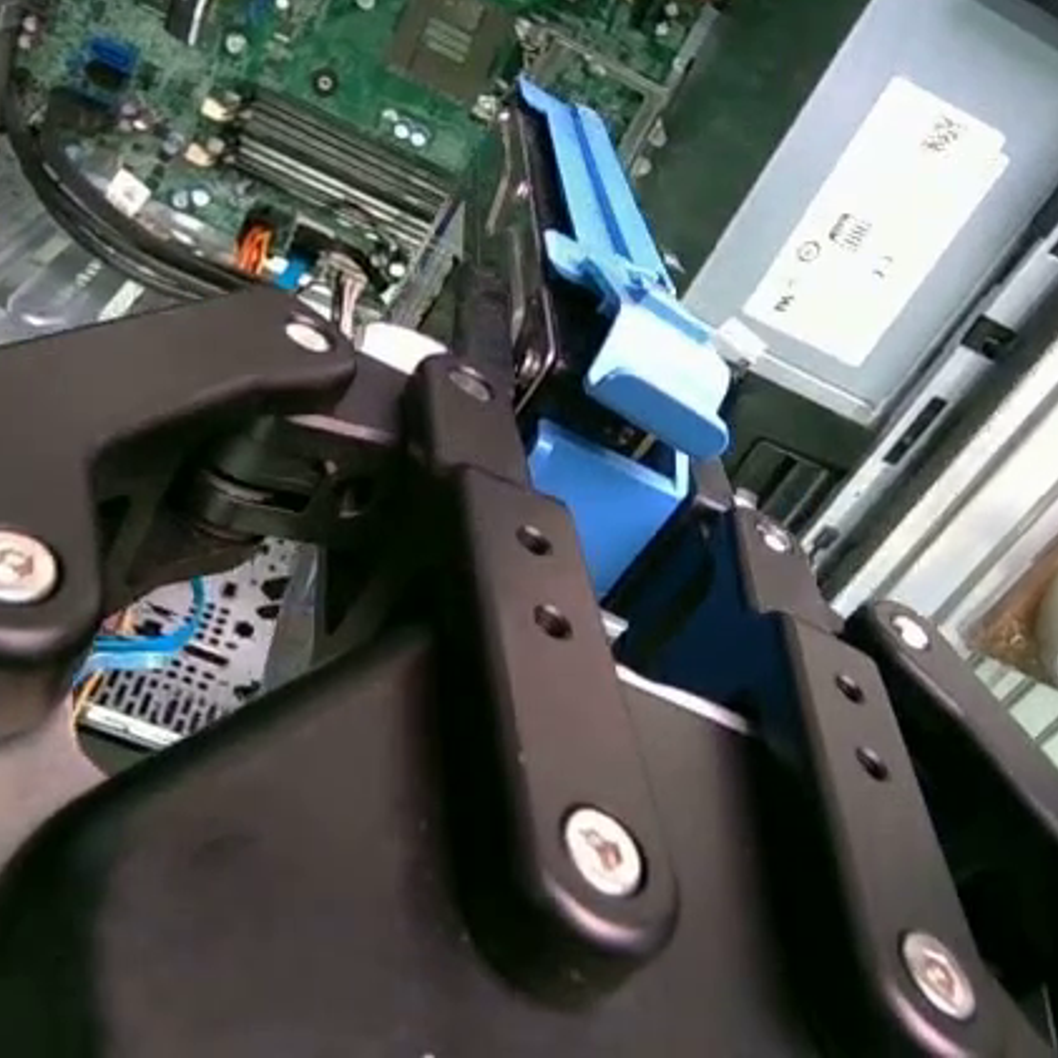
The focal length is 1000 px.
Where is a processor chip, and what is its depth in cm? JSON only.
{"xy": [451, 38], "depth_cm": 39.9}
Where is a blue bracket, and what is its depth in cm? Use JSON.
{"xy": [657, 373], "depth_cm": 13.1}
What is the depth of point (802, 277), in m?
0.301
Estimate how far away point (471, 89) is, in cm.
40.8
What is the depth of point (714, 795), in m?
0.085
